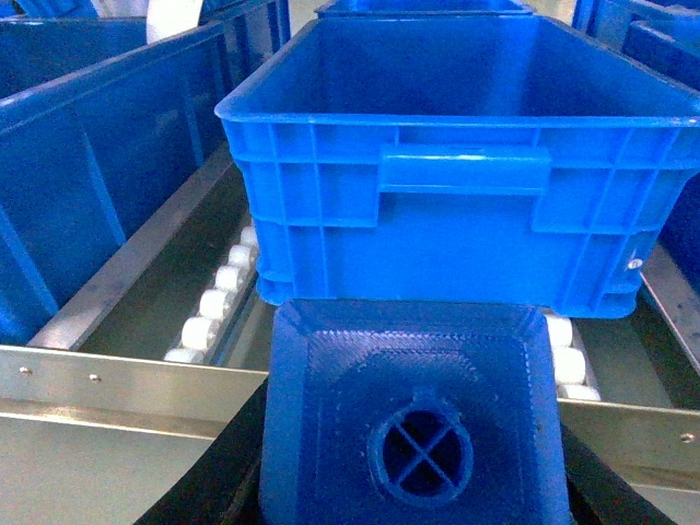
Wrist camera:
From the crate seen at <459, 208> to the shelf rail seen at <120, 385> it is 274 mm.
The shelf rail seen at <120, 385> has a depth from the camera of 322 mm.
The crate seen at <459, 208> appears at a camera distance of 298 mm.
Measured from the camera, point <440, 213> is 302 mm away.
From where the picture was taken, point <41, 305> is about 338 mm away.
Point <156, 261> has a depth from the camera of 406 mm.
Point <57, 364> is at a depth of 316 mm.
